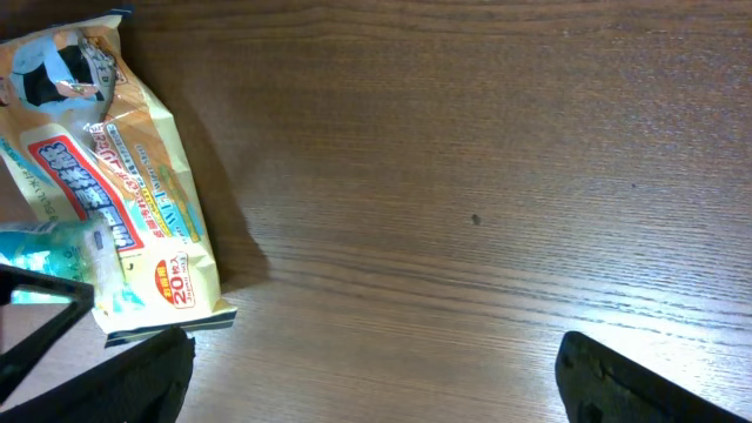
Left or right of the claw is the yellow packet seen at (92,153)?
left
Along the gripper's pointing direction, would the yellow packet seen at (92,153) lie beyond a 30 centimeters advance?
no
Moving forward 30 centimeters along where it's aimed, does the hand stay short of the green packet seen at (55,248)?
no
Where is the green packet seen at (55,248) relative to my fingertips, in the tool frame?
19.8 centimeters left, 4.8 centimeters down and 13.1 centimeters forward
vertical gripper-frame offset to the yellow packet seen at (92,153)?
0.9 centimeters up
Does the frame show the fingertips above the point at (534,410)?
yes
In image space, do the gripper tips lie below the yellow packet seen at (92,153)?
yes
